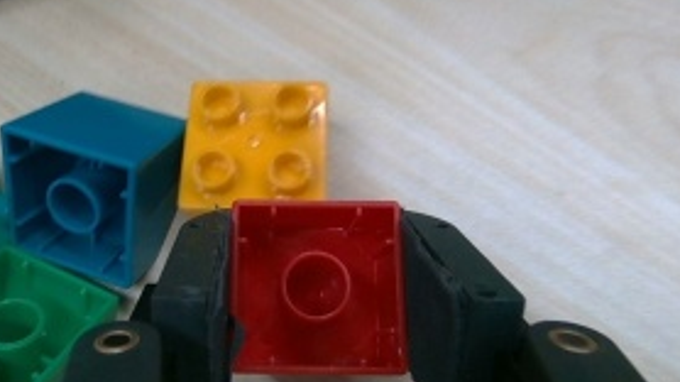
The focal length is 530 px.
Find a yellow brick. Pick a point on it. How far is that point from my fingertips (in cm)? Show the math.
Where the fingertips would meet: at (309, 258), depth: about 11.2 cm
Yellow brick: at (260, 145), depth: about 11.6 cm
Forward = object depth - fingertip depth = 11.6 - 11.2 = 0.4 cm
Right of the fingertips: about -1.0 cm
Down from the fingertips: about -2.4 cm
Distance = sqrt(forward^2 + right^2 + down^2) = sqrt(0.4^2 + (-1.0)^2 + (-2.4)^2) = 2.6 cm
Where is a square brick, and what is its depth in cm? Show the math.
Position in the image: (314, 287)
Edges: (319, 202), (319, 373)
Size in pixels = 373 - 202 = 171 px
Real size: about 2.9 cm
Depth = focal length * real size / size in pixels = 530 * 2.9 / 171 = 9.0 cm
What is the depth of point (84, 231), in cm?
11.8
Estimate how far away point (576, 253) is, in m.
0.123
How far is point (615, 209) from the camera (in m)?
0.126
